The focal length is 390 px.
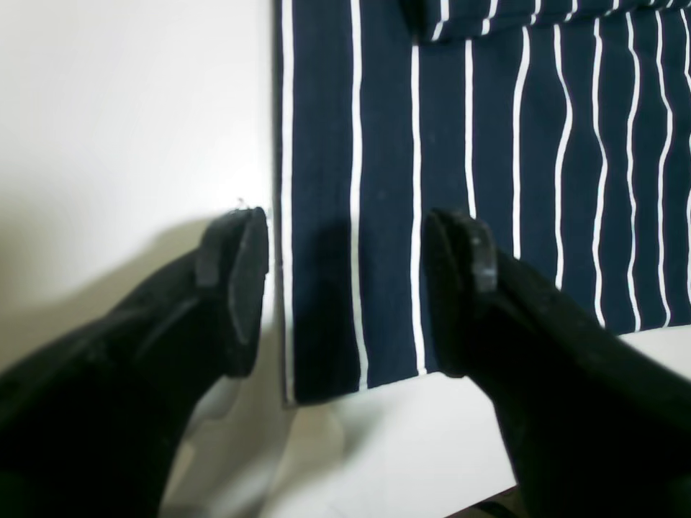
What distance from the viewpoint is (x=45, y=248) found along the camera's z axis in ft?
0.385

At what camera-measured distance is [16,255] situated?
0.376ft

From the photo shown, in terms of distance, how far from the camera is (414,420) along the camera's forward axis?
0.539ft

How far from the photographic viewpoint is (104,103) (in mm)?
123

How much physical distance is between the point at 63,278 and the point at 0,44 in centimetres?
7.0

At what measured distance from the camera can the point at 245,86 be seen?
0.457 feet

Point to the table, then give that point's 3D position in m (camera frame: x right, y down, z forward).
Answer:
(61, 108), at (-0.086, -0.045, 0.119)

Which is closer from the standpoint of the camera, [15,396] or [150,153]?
[15,396]

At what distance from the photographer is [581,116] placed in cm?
19.6

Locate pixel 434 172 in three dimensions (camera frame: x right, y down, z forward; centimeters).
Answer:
(3.6, -3.5, 16.0)

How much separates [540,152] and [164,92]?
0.161 metres

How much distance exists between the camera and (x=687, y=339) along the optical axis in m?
0.237

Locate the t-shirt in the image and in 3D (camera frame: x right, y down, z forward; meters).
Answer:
[530, 179], at (0.086, -0.037, 0.182)

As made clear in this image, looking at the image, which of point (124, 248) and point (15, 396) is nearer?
point (15, 396)

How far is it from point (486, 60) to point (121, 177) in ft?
0.495

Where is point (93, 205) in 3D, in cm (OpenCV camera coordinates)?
(-7.8, -1.7, 12.2)

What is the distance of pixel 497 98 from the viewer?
0.171 meters

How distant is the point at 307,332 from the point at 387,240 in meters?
0.046

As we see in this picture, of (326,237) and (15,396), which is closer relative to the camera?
(15,396)
